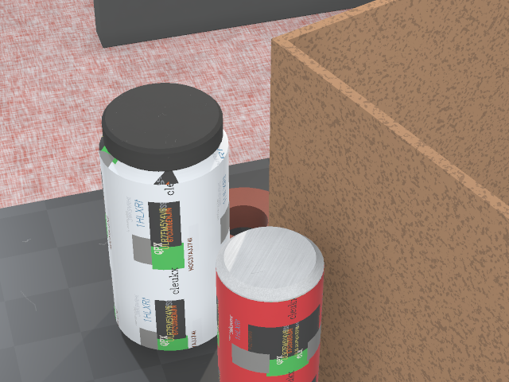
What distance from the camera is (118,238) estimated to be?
670 mm

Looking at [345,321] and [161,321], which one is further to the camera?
[161,321]

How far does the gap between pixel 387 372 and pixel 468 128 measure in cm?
17.4

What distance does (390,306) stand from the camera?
574 millimetres

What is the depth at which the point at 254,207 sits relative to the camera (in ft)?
2.605

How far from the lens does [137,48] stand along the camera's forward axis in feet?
8.513

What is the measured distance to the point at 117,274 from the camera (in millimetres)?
693

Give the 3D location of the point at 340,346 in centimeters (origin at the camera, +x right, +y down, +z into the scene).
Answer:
(4.5, 8.2, 63.2)

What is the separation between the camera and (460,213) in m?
0.500

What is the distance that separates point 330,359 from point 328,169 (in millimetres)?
123

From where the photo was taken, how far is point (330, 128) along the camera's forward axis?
56.2 cm

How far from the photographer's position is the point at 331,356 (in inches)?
25.42

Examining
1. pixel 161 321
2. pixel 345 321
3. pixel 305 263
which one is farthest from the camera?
pixel 161 321

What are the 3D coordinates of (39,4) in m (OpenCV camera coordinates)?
(-0.490, -0.425, 2.740)

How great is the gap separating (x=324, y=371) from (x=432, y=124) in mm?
151

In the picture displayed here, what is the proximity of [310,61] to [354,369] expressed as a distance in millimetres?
170

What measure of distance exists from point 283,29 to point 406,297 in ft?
7.012

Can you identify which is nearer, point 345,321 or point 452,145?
point 345,321

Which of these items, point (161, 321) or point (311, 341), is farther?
point (161, 321)

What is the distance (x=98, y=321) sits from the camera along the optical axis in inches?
29.03

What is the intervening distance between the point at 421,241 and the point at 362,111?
0.207ft

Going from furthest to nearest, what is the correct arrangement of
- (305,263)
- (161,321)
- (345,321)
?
(161,321), (345,321), (305,263)

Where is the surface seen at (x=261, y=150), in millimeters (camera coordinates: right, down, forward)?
(13, -79, 2315)
